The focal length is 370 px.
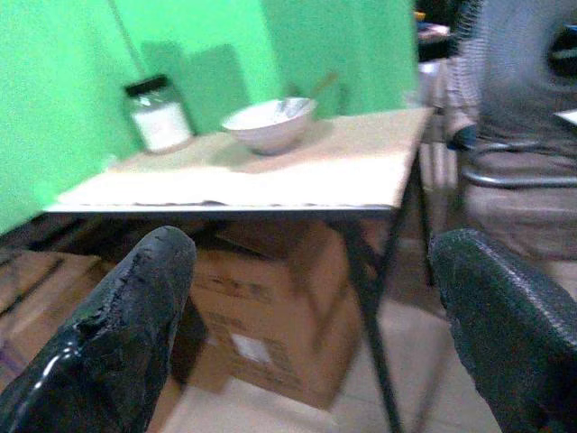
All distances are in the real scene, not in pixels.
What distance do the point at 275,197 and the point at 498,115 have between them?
0.684 metres

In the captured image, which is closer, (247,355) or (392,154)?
(392,154)

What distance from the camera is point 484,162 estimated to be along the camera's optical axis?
906 mm

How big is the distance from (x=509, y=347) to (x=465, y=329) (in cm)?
1.6

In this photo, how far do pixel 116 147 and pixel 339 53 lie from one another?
51.8cm

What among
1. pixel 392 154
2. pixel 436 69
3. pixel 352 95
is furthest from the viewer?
pixel 436 69

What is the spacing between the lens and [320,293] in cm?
77.0

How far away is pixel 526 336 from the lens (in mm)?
63

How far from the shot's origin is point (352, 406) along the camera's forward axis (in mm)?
841

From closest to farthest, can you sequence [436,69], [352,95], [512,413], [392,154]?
[512,413]
[392,154]
[352,95]
[436,69]

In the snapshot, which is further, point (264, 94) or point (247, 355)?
point (247, 355)

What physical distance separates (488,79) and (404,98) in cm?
32.5

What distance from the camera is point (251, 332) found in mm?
823

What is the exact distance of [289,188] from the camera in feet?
1.532

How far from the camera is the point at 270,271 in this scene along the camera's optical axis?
67.6 cm

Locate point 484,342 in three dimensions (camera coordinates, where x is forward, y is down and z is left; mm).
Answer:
(75, 27, -41)

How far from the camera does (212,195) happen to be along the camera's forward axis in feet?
1.694

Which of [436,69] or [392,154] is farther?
[436,69]

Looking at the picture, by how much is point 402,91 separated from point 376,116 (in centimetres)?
5.8

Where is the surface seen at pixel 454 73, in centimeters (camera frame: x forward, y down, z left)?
(84.7, -32.4, -38.8)

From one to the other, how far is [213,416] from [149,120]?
2.409 feet

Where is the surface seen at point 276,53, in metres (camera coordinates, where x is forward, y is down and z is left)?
(0.673, -0.294, 0.023)

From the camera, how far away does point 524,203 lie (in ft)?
2.421
